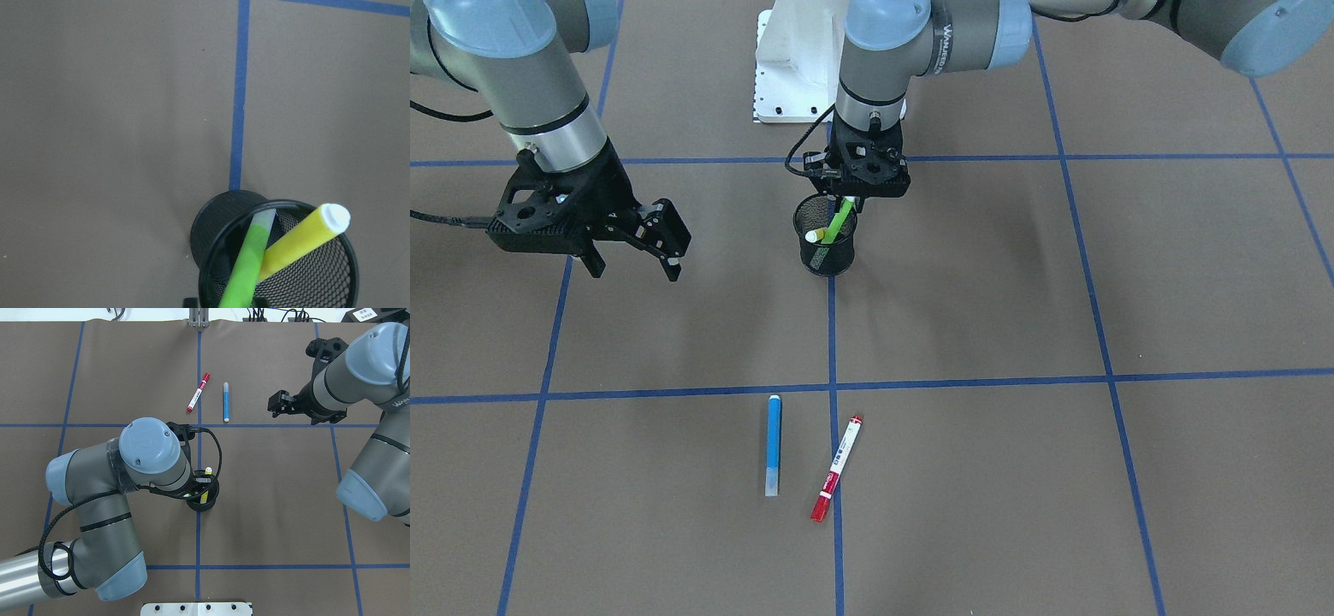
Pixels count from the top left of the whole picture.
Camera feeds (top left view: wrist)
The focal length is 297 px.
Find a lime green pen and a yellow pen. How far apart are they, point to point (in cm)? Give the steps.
Lime green pen: pixel (247, 263), depth ≈ 17.3 cm
Yellow pen: pixel (301, 244), depth ≈ 16.0 cm
Gap across the image ≈ 3.1 cm
Depth gap = 17.3 - 16.0 = 1.3 cm
Distance = sqrt(gap across the image^2 + depth gap^2) = sqrt(3.1^2 + 1.3^2) = 3.4 cm
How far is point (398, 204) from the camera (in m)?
0.28
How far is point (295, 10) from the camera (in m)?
0.27
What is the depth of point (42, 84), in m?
0.24
